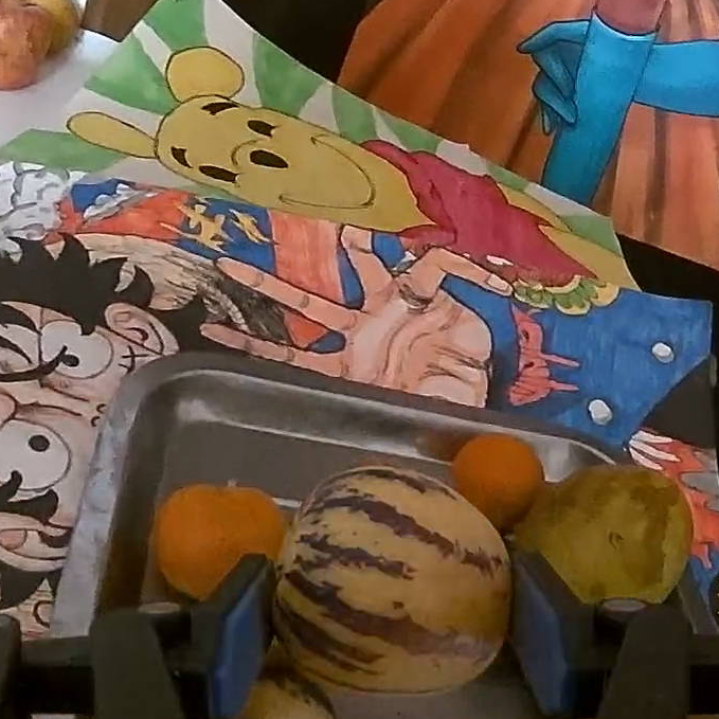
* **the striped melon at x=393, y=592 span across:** 4 centimeters
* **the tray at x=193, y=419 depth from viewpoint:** 26 centimeters
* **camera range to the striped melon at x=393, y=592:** 13 centimeters
